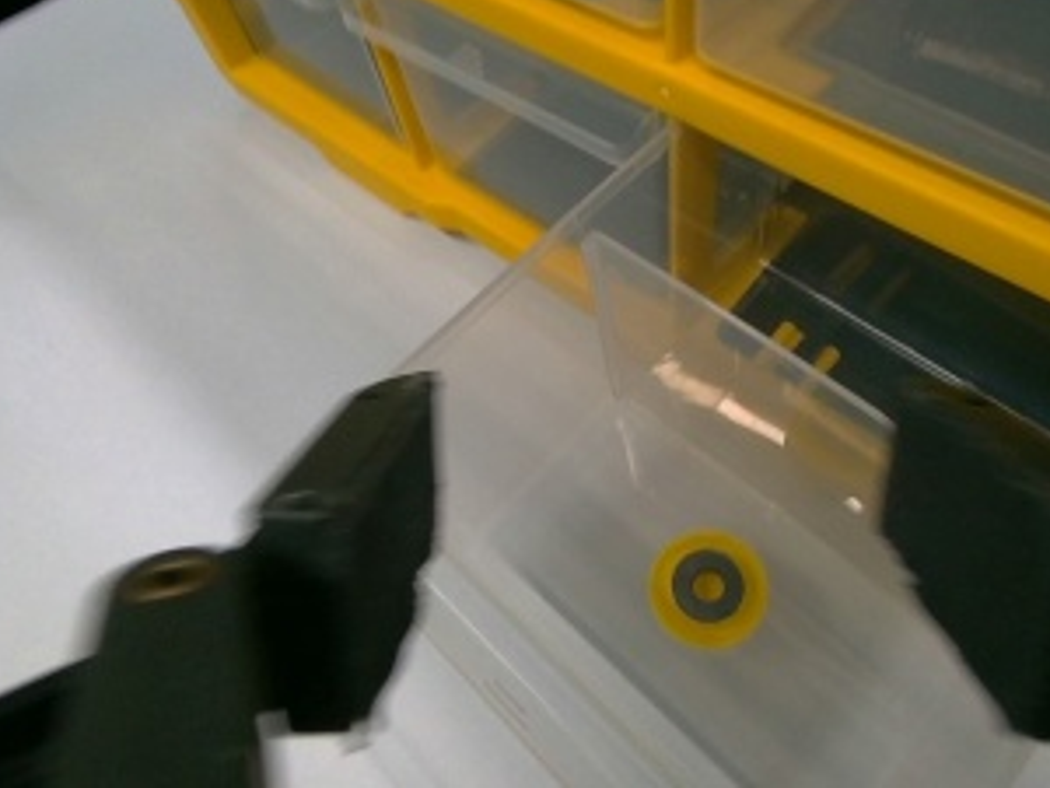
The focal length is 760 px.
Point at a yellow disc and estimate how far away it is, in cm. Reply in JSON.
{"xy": [708, 579], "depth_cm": 19.3}
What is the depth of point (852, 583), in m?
0.213
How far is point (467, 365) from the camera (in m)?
0.168
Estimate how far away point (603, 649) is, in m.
0.212
